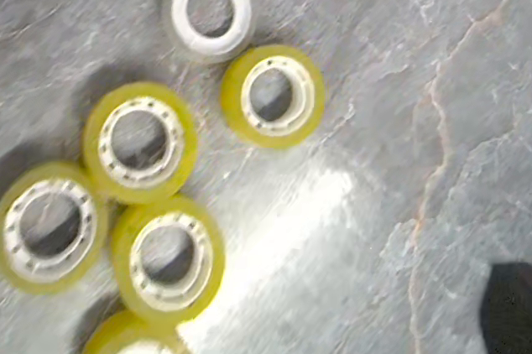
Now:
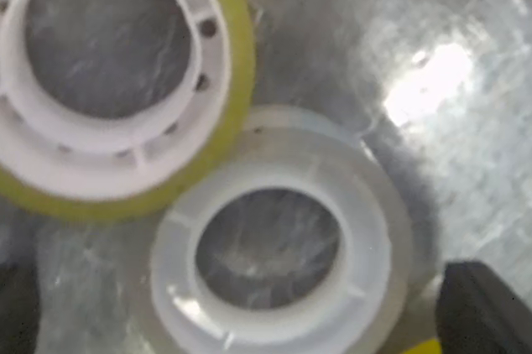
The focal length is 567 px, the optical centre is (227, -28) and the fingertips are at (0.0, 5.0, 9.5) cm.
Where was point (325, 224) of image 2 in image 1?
[230, 7]
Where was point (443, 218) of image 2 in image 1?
[268, 15]
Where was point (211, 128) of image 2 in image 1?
out of view
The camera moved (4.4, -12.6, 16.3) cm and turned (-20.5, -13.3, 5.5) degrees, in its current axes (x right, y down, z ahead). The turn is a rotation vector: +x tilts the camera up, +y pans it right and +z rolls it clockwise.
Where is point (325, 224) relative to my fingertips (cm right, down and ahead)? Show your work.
In image 1: (230, 7)
Lens distortion: small
With the camera's turn undone = (230, 7) rotated by (20.5, 13.3, -5.5) degrees = (362, -211)
Parallax in y = -211 - 224 = -435 px
Pixels from centre = -211 - (-28) = -183 px
Depth = (focal length * move down - pixels from centre * move ahead) / parallax = (567 * (-12.6) - (-183) * 16.3) / (-435) = (-7144.2 - (-2982.9)) / (-435) = -4161.3 / (-435) = 9.6 cm
Right of the camera ~ 1.7 cm
Down from the camera ~ 4.0 cm
Offset = (right, down, depth) - fingertips = (1.7, 4.0, 9.6) - (0.0, 5.0, 9.5) = (1.7, -1.0, 0.1) cm
Between the fingers? maybe
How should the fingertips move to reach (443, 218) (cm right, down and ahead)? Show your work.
In image 1: (268, 15)
Lens distortion: small
With the camera's turn undone = (268, 15) rotated by (20.5, 13.3, -5.5) degrees = (405, -207)
Parallax in y = -207 - 218 = -425 px
Pixels from centre = -207 - (-28) = -179 px
Depth = (focal length * move down - pixels from centre * move ahead) / parallax = (567 * (-12.6) - (-179) * 16.3) / (-425) = (-7144.2 - (-2917.7)) / (-425) = -4226.5 / (-425) = 9.9 cm
Right of the camera ~ 3.8 cm
Down from the camera ~ 4.0 cm
Offset = (right, down, depth) - fingertips = (3.8, 4.0, 9.9) - (0.0, 5.0, 9.5) = (3.8, -1.0, 0.4) cm
Between the fingers? maybe
